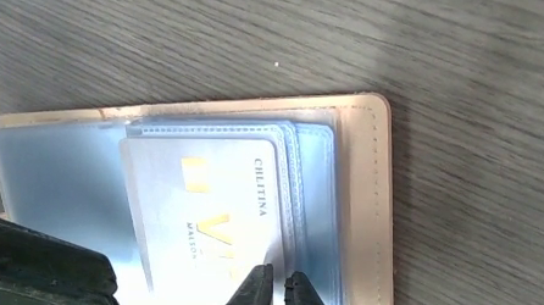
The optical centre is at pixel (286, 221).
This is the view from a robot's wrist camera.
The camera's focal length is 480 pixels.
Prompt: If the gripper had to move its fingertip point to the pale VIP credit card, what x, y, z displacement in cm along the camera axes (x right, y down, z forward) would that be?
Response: (-2.3, -2.6, 0.0)

